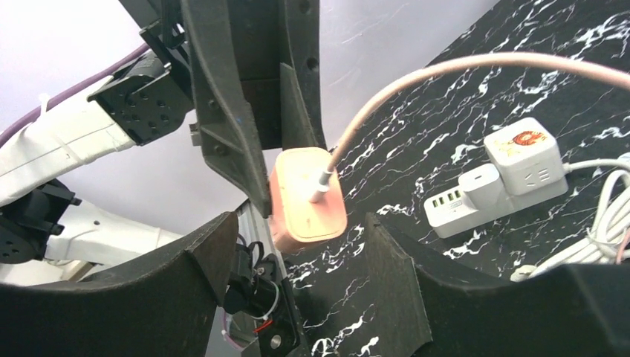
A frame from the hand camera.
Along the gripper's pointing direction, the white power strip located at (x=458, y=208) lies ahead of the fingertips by 15.2cm.
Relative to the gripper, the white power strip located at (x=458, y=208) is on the right.
